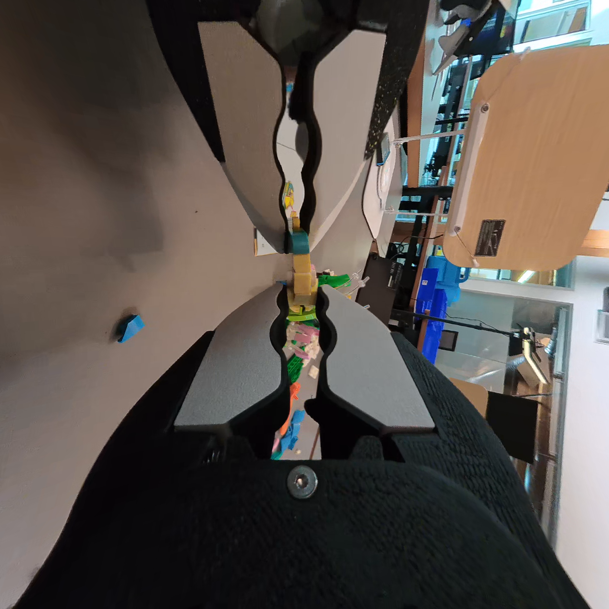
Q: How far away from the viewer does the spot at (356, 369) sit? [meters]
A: Roughly 0.079 meters.
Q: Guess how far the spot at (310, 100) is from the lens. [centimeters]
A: Roughly 9.8 centimeters.
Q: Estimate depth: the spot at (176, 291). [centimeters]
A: Roughly 17.0 centimeters.
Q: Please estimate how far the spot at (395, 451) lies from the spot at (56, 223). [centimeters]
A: Roughly 15.6 centimeters.
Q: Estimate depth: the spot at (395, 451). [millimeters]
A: Roughly 61 millimeters.
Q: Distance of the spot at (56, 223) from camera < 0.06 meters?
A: No.
